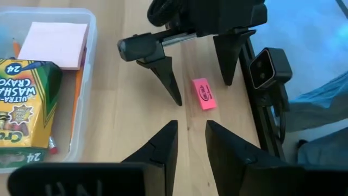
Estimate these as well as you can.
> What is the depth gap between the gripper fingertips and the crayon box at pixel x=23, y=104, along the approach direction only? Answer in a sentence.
To be level with the crayon box at pixel x=23, y=104, the gripper must still advance 7.1 centimetres.
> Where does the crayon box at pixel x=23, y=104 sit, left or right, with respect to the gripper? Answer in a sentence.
Relative to my fingers, the crayon box at pixel x=23, y=104 is on my left.
